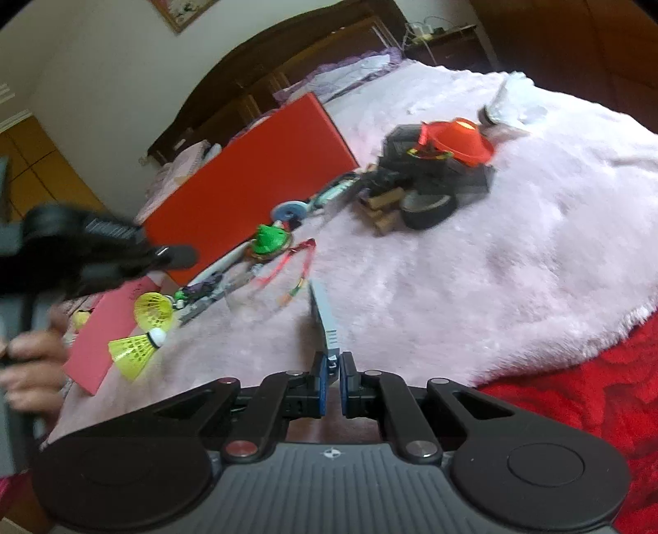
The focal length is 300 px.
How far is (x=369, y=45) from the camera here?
1414mm

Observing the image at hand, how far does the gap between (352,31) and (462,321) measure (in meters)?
2.016

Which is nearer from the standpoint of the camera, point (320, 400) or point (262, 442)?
point (262, 442)

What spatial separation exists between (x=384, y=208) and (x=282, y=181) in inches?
6.37

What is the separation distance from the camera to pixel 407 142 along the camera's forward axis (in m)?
0.294

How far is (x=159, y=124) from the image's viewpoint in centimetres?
189.9

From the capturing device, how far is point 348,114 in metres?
0.808

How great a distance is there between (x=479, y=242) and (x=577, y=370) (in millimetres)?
108

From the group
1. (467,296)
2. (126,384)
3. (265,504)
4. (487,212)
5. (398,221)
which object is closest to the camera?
(265,504)

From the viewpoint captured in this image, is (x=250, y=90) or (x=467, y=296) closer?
(x=467, y=296)

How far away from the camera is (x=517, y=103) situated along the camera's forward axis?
225mm

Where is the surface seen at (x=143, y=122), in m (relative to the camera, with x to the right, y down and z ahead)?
(-1.525, -1.329, 1.869)

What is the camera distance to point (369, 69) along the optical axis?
4.266 feet

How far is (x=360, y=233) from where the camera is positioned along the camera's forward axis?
0.939ft

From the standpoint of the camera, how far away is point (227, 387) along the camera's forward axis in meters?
0.086

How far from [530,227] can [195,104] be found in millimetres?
2360

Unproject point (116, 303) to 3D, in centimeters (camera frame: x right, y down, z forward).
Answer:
(-43.6, 3.5, 50.8)
